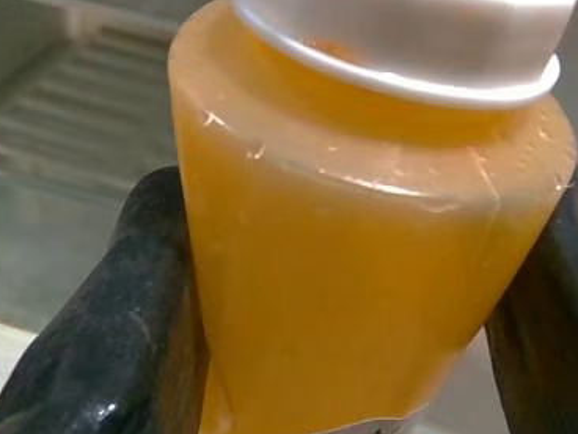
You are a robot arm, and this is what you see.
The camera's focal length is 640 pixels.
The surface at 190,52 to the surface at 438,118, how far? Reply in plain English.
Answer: The straight-line distance between the surface at 190,52 and the surface at 438,118 is 2.6 cm.
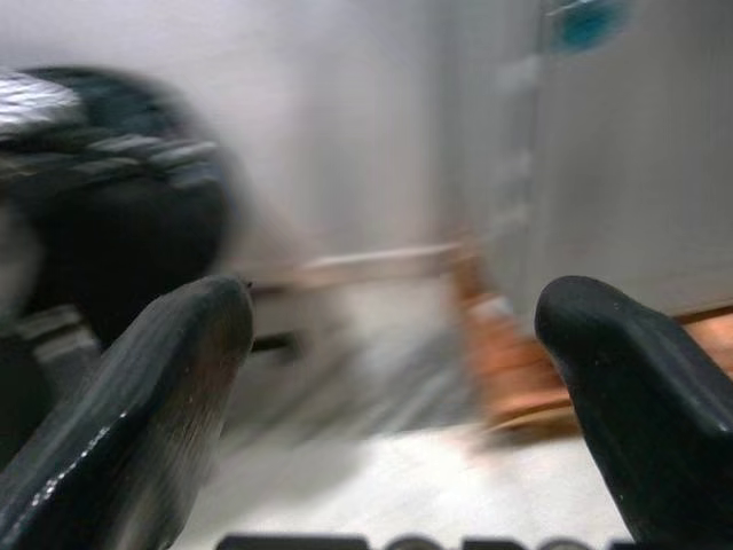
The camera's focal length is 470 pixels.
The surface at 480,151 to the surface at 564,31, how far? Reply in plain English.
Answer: The straight-line distance between the surface at 480,151 and the surface at 564,31 is 29.5 cm.
